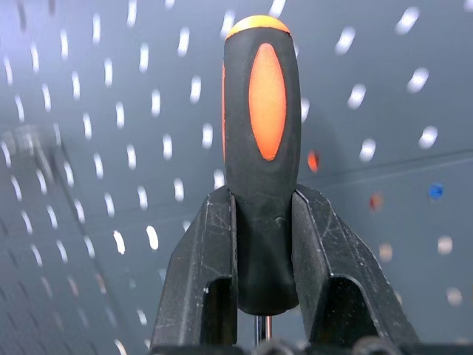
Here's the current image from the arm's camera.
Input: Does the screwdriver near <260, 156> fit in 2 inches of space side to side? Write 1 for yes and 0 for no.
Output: 1
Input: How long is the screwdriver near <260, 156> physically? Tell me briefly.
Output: Estimated 3.4 inches.
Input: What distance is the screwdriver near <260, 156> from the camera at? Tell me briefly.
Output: Its depth is about 3.2 inches.
